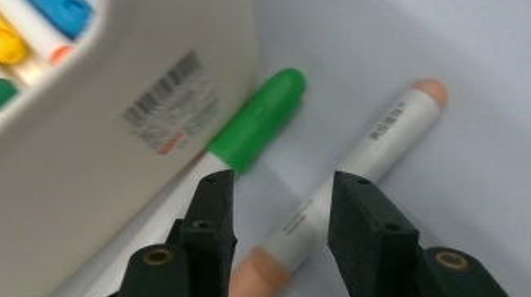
The peach-capped marker at pixel 383,137 stays put; if you carried the green-capped marker at pixel 257,119 there, would you move it right or left across the image? Answer: right
Does the green-capped marker at pixel 257,119 measure less than 0.03 meters in width? Answer: yes
